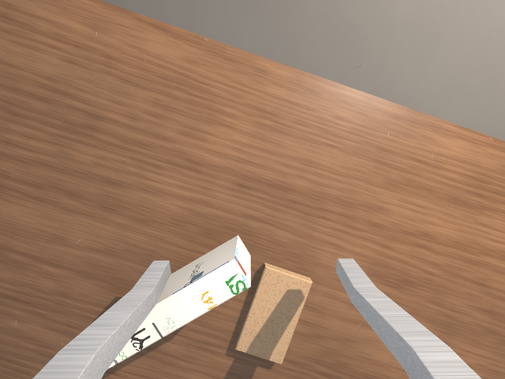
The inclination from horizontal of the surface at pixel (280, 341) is 0 degrees.
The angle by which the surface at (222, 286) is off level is 0 degrees.
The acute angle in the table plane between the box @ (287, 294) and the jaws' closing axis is 70 degrees.
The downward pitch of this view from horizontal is 86 degrees.
